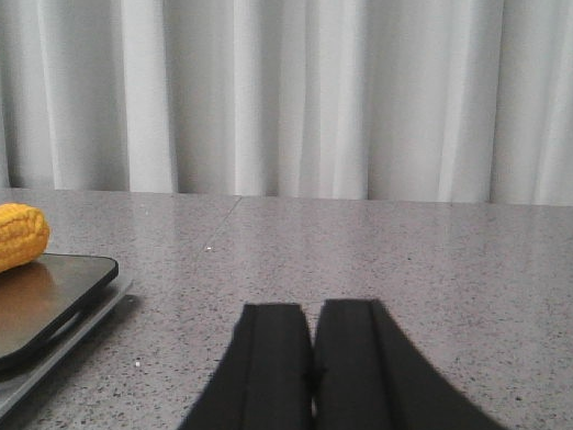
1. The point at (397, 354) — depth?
3.4 inches
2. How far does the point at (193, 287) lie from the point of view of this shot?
17.9 inches
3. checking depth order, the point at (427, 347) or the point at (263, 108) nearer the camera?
the point at (427, 347)
